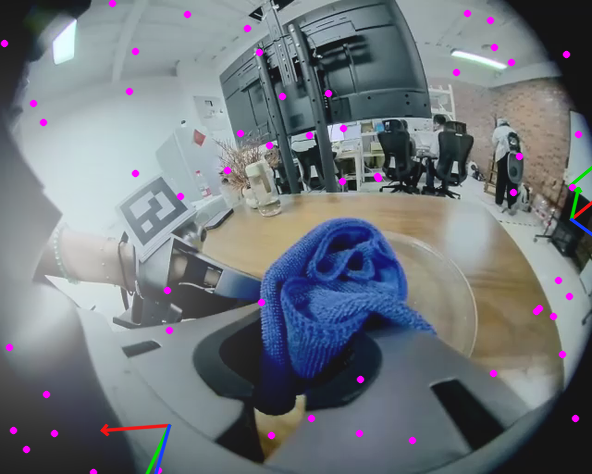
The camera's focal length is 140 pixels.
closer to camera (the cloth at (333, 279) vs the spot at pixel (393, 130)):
the cloth at (333, 279)
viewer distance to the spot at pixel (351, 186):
2.23m
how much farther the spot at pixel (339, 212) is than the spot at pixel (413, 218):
0.10m
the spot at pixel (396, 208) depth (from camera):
0.29m
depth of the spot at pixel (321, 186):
1.92m
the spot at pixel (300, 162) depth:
1.88m
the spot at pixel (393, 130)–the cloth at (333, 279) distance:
2.24m
